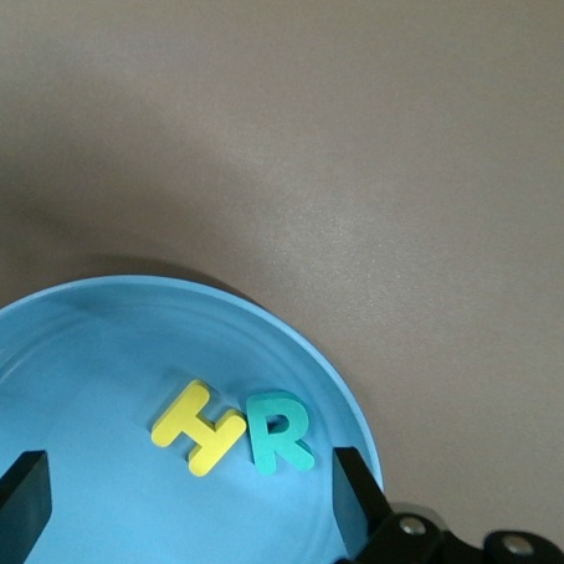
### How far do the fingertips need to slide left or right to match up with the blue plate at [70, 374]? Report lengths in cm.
5.3 left

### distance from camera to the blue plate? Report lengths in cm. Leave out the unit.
20.1

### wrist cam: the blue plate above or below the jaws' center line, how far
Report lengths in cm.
1.6 up

